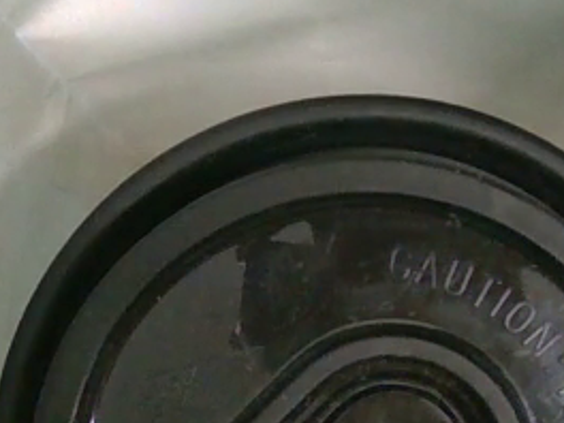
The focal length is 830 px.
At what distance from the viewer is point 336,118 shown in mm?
94

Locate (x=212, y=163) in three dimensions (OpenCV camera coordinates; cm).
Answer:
(-0.8, -0.5, 9.6)

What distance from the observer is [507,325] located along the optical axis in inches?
3.46

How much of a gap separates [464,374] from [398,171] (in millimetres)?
23

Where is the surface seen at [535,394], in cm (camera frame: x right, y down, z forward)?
(2.7, 1.9, 8.7)

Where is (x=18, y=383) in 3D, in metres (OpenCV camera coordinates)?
(-0.029, 0.019, 0.095)

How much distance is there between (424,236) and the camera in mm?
90

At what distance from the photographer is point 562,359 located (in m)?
0.087

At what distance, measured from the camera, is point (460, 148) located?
3.71 inches

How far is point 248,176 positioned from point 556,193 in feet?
0.116

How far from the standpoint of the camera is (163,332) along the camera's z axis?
0.298 feet

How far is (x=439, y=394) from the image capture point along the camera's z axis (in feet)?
0.286

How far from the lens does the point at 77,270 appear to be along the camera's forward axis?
96 millimetres

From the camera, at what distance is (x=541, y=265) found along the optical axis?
8.8 centimetres

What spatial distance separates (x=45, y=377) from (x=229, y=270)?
2.5 centimetres
